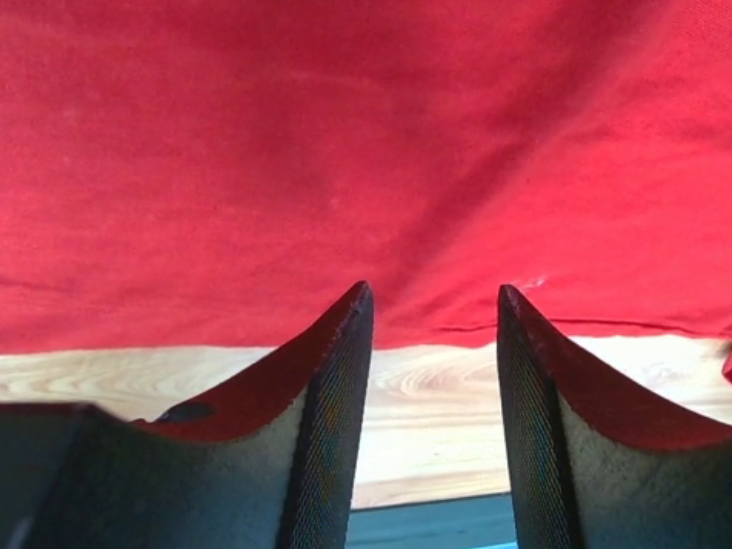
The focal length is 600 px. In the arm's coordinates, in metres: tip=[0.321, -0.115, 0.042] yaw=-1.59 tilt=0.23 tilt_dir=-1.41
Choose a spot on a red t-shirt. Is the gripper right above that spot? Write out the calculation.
Red t-shirt: at (397, 77)
Spot straight below the gripper: (409, 212)
Error right in the picture ~ -0.002 m
Error up in the picture ~ 0.046 m
Picture right, in the arm's axes = (cos(yaw), sin(yaw)) = (cos(-1.59), sin(-1.59)) = (-0.019, -1.000)
Picture up, in the arm's axes = (-sin(yaw), cos(yaw)) = (1.000, -0.019)
Move = error right * picture right + error up * picture up = -0.002 * (-0.019, -1.000) + 0.046 * (1.000, -0.019) = (0.046, 0.001) m
New position = tip + move = (0.321, -0.115) + (0.046, 0.001) = (0.367, -0.114) m
Distance to move = sqrt(0.046**2 + 0.001**2) = 0.046 m
Lined up (within 0.02 m)? 0.046 >= 0.02, so no
